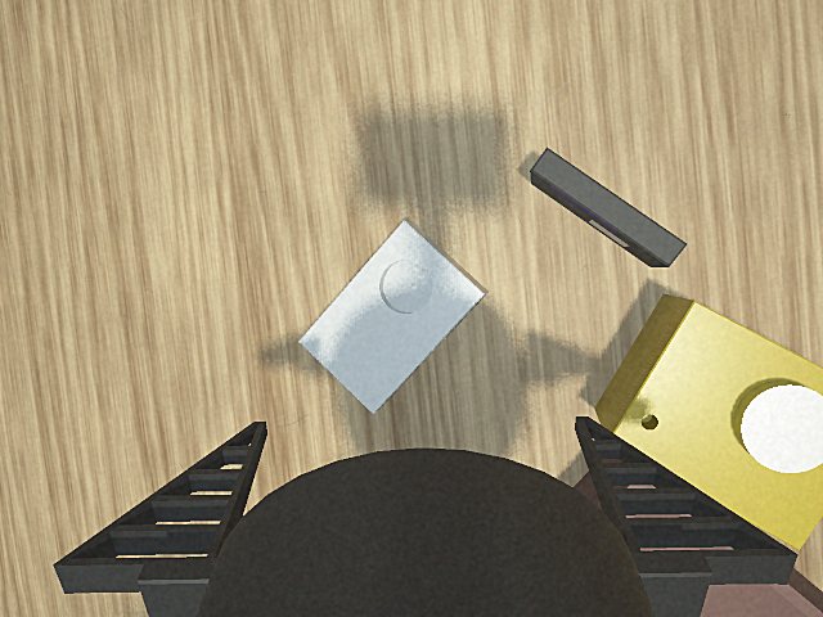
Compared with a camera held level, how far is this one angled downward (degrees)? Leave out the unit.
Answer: 78
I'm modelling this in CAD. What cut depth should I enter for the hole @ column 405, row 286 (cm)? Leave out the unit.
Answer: 0.7
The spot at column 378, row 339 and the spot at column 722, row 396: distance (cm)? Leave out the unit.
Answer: 13.1
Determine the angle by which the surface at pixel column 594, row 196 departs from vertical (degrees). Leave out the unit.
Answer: 90
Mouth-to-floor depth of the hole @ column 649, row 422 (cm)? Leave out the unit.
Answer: 1.1
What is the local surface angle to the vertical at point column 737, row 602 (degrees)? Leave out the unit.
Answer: 90
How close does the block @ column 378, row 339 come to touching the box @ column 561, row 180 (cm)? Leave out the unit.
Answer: 4.6
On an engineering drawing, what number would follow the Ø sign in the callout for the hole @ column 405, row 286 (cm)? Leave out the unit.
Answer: 2.3
